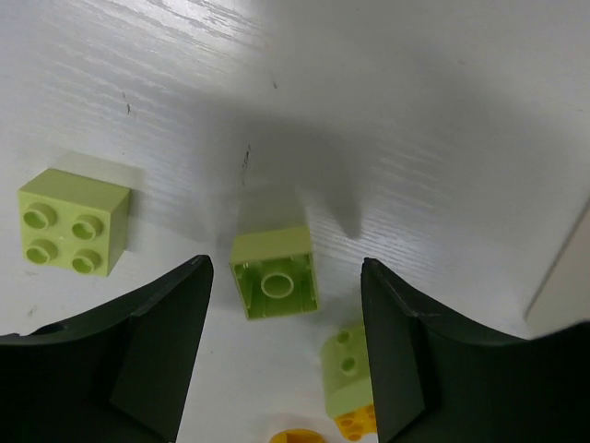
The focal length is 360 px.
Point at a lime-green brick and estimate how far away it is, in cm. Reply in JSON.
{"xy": [75, 214], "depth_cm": 12.8}
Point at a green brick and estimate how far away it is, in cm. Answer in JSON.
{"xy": [345, 357], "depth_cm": 17.5}
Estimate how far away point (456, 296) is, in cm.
17.8
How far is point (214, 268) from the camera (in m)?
0.17
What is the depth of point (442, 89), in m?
0.13
